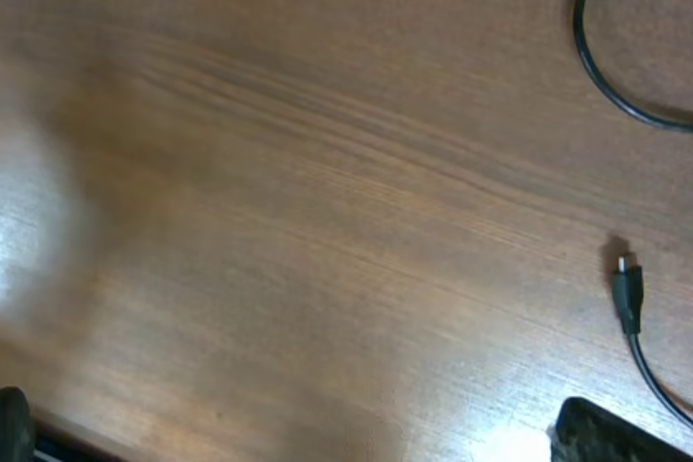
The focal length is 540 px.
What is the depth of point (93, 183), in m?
0.425
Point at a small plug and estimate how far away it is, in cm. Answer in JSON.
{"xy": [629, 273], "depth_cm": 33.8}
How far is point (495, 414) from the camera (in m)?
0.379
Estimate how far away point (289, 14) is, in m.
0.366
